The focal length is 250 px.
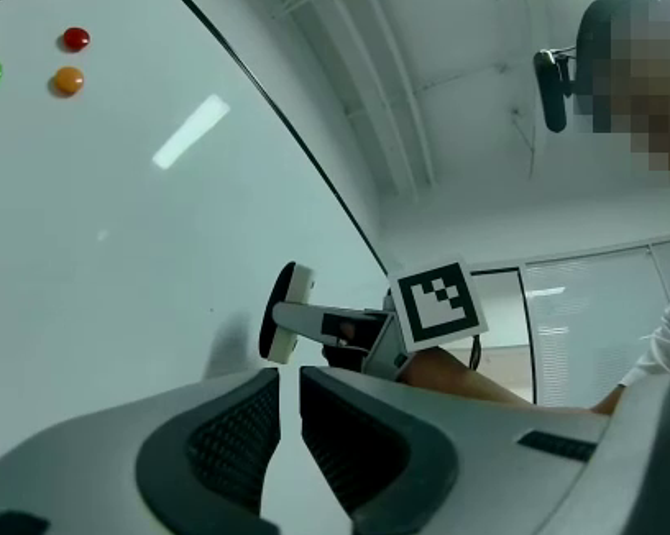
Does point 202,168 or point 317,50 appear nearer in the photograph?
point 202,168

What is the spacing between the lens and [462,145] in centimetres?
234.3

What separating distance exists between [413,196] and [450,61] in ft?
4.358

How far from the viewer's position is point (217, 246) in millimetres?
276

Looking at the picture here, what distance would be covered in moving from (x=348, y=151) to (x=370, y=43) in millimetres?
922

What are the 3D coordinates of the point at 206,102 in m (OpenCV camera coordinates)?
(-0.169, -0.230, 0.269)

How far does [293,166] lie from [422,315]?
375 millimetres

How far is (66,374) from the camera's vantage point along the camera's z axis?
0.118 meters

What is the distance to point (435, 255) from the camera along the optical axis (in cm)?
236.0

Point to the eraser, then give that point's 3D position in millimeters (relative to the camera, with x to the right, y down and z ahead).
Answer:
(291, 289), at (-46, 24, 262)

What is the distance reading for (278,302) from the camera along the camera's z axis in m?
0.251

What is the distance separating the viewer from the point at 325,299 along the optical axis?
50.3 cm

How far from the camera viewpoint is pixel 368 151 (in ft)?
8.204

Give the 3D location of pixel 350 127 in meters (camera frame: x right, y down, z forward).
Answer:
(0.188, -1.343, 2.207)

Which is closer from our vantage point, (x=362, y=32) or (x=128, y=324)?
(x=128, y=324)

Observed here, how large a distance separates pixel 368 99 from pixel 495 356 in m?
3.932

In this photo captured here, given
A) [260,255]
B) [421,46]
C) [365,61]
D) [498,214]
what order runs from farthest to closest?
[498,214] → [421,46] → [365,61] → [260,255]

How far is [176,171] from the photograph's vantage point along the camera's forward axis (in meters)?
0.228
